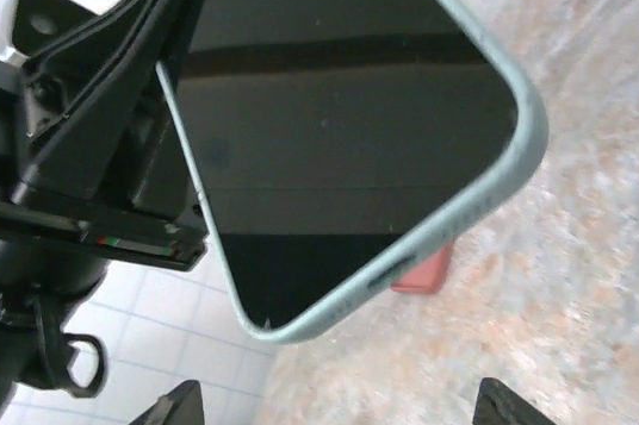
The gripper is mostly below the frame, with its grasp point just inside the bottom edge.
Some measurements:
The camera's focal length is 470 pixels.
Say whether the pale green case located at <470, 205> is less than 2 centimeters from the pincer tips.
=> No
